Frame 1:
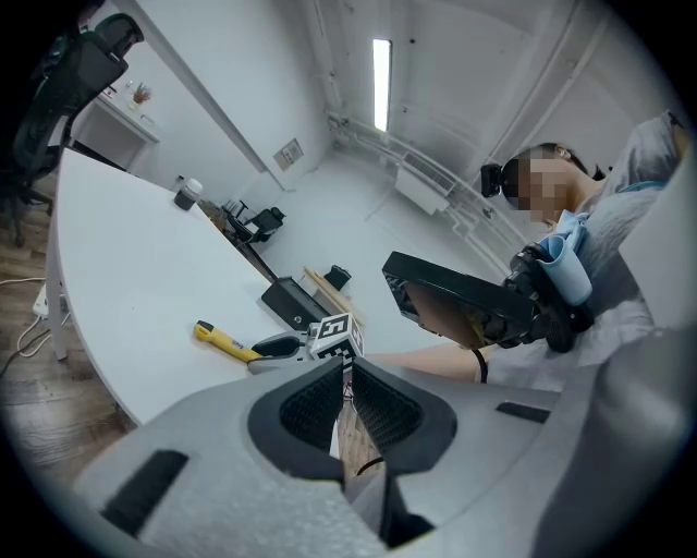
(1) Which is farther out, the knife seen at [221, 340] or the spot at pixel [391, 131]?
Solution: spot at pixel [391, 131]
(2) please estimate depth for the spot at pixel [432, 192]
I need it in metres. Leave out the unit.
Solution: 2.17
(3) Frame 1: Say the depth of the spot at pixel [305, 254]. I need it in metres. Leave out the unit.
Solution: 3.00
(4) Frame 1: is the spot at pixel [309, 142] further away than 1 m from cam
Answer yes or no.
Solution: Yes
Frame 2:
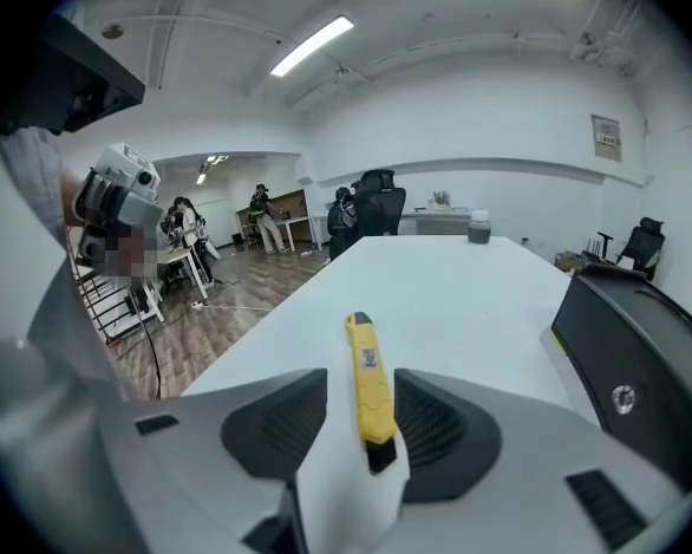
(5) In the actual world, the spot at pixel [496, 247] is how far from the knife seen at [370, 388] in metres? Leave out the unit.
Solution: 0.57
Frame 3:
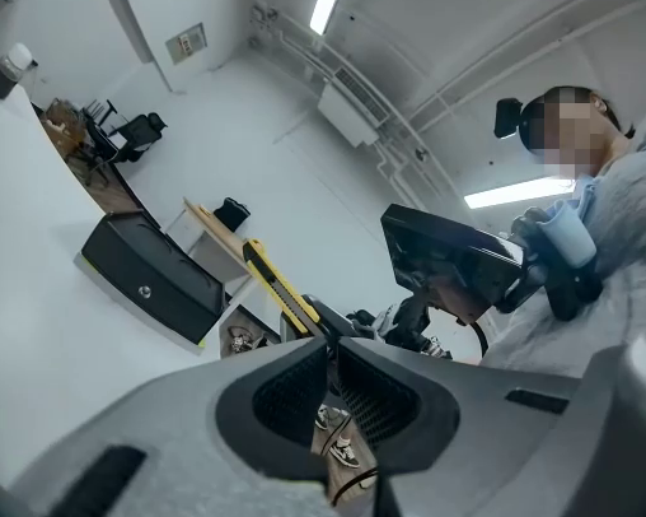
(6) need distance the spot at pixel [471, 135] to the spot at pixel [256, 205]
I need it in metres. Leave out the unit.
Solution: 3.00
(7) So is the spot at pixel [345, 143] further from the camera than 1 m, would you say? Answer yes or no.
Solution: Yes
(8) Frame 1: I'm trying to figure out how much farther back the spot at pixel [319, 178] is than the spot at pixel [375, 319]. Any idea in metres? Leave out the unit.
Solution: 0.47
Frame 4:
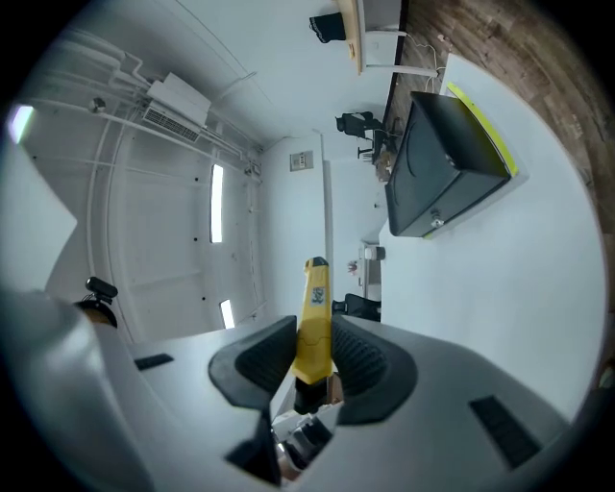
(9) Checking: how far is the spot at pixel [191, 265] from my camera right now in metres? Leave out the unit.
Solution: 1.98
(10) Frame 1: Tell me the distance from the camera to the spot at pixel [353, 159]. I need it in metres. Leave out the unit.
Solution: 3.14
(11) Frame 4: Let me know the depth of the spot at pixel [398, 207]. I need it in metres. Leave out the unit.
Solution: 0.28
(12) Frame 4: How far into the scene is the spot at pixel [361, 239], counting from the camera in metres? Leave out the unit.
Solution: 2.93
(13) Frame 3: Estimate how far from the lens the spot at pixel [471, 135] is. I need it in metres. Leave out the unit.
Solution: 1.78
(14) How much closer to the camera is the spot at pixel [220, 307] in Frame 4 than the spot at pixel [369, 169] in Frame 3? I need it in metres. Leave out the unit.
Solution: 0.89
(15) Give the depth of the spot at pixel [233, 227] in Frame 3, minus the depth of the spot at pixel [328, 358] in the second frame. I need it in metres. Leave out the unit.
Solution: 2.05
